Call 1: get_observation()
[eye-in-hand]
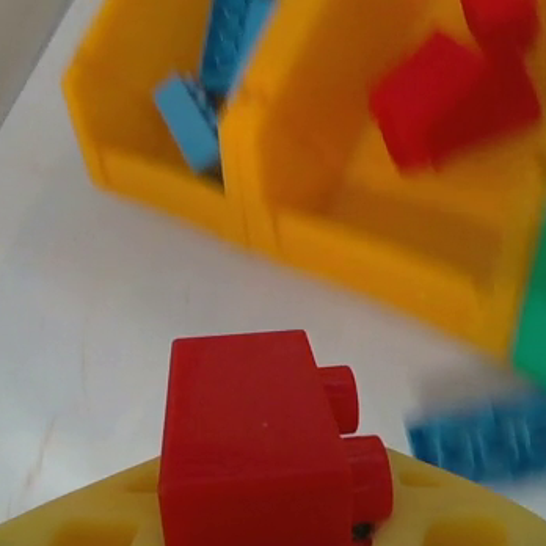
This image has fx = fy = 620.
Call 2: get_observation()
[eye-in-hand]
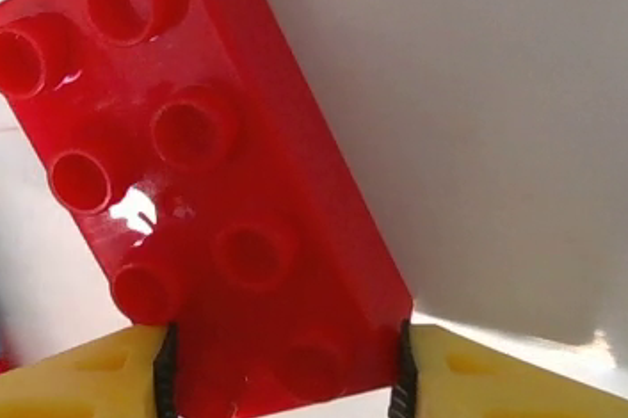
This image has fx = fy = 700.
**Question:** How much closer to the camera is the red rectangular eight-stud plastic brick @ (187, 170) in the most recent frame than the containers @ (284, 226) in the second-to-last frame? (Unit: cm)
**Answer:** 17.9 cm

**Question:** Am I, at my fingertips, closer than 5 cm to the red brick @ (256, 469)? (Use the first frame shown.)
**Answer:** yep

